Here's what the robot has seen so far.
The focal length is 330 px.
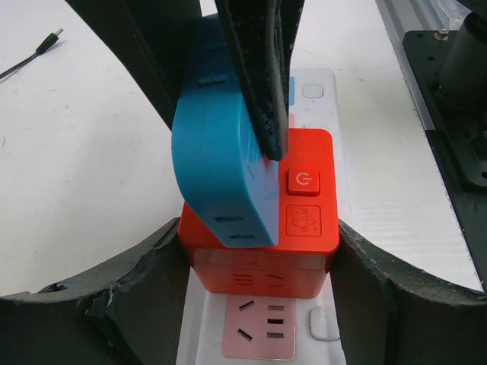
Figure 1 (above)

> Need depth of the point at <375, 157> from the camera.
~24.3 centimeters.
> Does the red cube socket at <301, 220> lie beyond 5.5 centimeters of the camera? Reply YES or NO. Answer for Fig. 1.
YES.
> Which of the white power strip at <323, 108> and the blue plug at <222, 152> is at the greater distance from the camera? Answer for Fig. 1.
The white power strip.
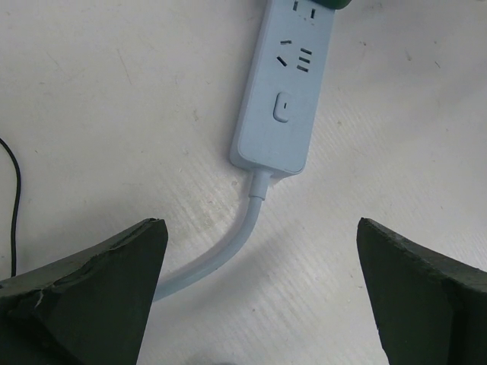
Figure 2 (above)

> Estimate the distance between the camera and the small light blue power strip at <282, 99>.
~19.8 centimeters.
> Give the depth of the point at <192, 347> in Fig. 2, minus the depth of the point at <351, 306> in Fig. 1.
9.2 centimeters.
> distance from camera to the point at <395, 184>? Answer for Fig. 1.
~22.7 centimeters.
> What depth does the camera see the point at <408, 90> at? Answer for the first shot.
~28.7 centimeters.
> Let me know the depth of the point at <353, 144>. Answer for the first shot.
~25.3 centimeters.
